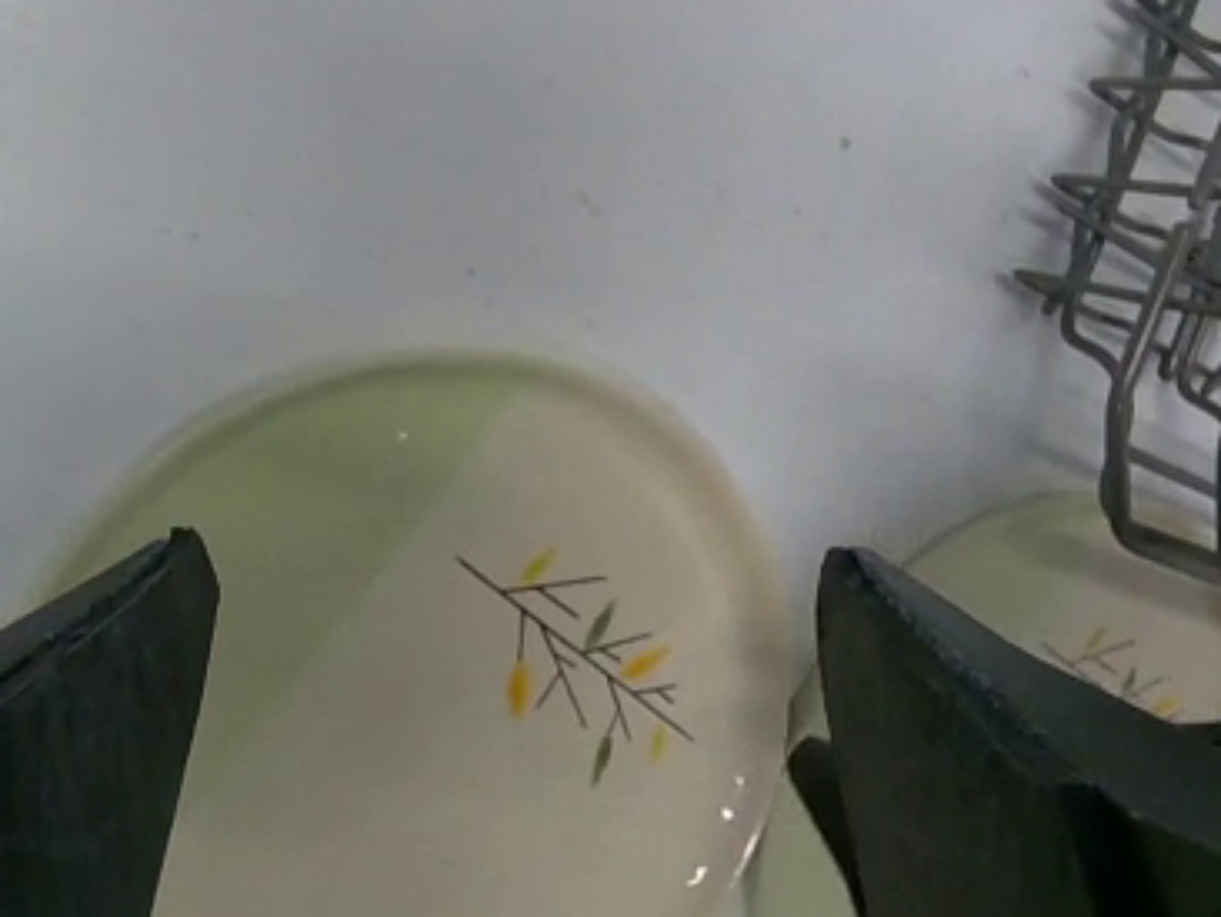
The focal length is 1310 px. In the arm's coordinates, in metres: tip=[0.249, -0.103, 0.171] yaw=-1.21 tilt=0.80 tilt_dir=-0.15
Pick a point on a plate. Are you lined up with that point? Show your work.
Plate: pixel (482, 778)
Going straight down, the gripper lands at: (214, 358)
Gap right in the image ≈ 0.065 m
Gap up in the image ≈ -0.117 m
Image right, in the arm's axes = (cos(yaw), sin(yaw)) = (cos(-1.21), sin(-1.21)) = (0.353, -0.936)
Image up, in the arm's axes = (-sin(yaw), cos(yaw)) = (0.936, 0.353)
Move = gap right * image right + gap up * image up = 0.065 * (0.353, -0.936) + (-0.117) * (0.936, 0.353) = (-0.087, -0.102) m
Goal = tip + move = (0.249, -0.103) + (-0.087, -0.102) = (0.162, -0.205) m
Length of the move = sqrt((-0.087)^2 + (-0.102)^2) = 0.134 m
Lined up (within 0.02 m)? 0.134 >= 0.02, so no
